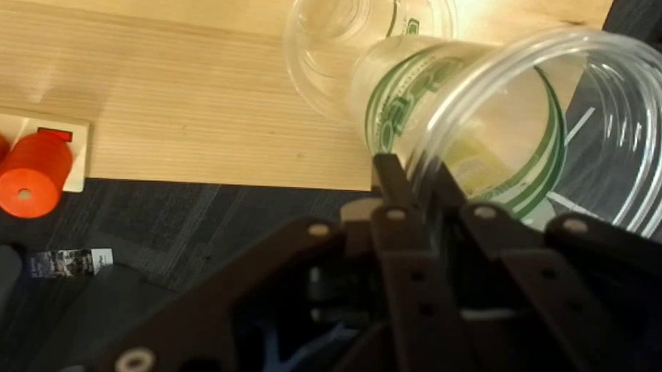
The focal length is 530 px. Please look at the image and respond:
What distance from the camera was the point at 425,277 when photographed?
0.316ft

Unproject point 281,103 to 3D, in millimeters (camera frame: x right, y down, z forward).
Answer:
(-38, -64, 405)

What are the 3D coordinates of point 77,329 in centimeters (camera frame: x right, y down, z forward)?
(-61.5, 34.8, 128.0)

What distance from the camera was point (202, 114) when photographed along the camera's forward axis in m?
0.394

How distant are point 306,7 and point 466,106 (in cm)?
24.2

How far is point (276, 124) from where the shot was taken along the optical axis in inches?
16.26

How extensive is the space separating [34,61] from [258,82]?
0.491ft

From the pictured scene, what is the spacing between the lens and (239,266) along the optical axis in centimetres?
10.6

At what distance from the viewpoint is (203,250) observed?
4.999ft

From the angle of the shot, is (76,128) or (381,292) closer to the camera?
(381,292)

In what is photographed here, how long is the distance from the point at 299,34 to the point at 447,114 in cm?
24.5

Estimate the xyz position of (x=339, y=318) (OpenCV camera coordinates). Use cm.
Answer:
(0.2, 3.1, 12.5)

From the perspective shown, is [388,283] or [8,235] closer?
[388,283]

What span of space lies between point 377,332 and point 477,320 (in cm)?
1.8

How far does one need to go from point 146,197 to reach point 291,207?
0.397 meters

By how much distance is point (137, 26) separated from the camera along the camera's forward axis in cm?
35.0

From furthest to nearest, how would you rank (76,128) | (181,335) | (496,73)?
(76,128), (496,73), (181,335)

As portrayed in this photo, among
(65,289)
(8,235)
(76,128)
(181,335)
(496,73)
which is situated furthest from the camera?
(65,289)

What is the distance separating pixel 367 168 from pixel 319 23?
0.444 feet

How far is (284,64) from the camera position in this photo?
388 millimetres

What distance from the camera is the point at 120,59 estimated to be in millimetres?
358

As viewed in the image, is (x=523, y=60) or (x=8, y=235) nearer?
(x=523, y=60)

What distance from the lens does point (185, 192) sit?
1421mm
